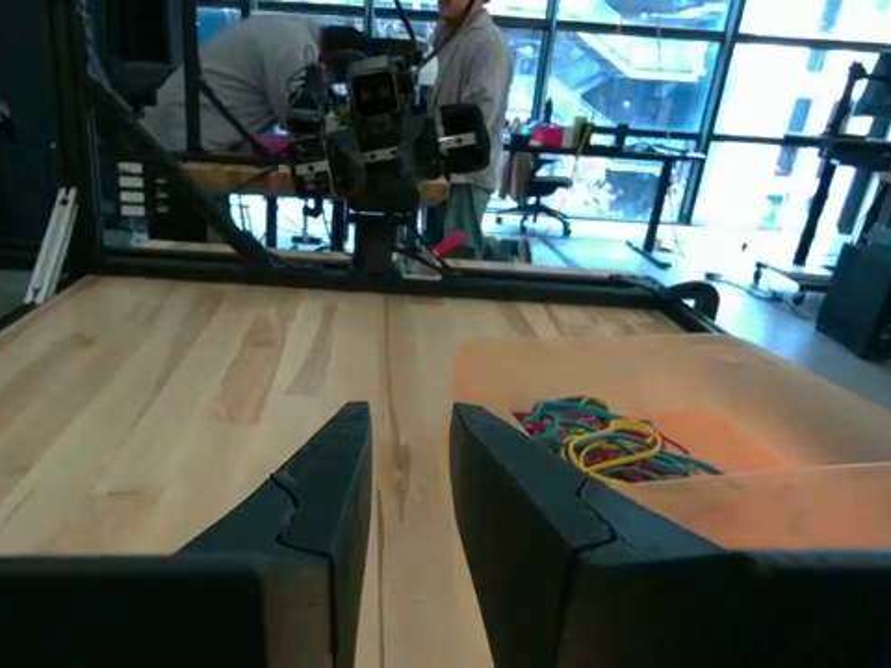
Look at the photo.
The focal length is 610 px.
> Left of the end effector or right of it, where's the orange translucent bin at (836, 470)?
right
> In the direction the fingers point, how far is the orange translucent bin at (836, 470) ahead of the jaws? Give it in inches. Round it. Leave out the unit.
7
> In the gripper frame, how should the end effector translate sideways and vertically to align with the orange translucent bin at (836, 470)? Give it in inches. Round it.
9 right, 5 down
